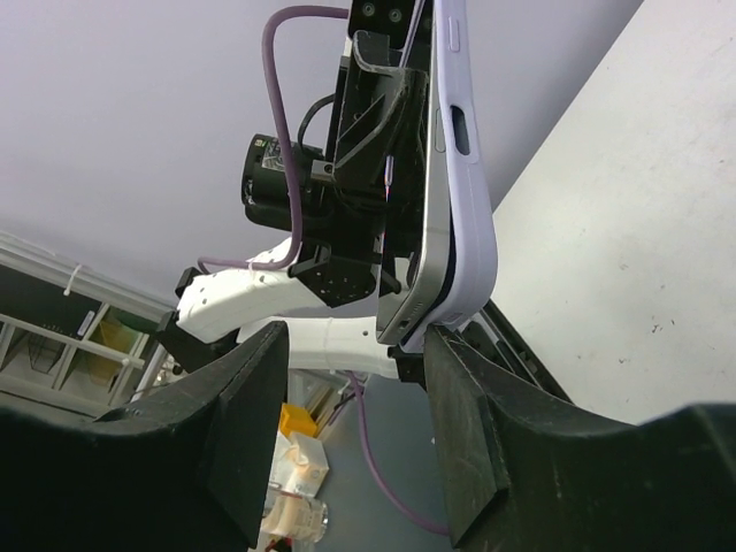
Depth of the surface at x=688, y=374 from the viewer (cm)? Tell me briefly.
In camera coordinates, the surface at x=688, y=374 has a depth of 37.4cm.
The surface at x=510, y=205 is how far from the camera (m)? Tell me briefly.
The surface at x=510, y=205 has a depth from the camera of 0.705m.
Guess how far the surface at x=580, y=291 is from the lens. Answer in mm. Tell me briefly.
The estimated depth of the surface at x=580, y=291 from the camera is 513mm.
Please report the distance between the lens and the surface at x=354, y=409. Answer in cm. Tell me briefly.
The surface at x=354, y=409 has a depth from the camera of 86.8cm.
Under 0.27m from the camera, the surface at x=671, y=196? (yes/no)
no
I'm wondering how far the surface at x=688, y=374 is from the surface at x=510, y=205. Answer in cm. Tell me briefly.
The 3D distance between the surface at x=510, y=205 and the surface at x=688, y=374 comes to 38.5cm.
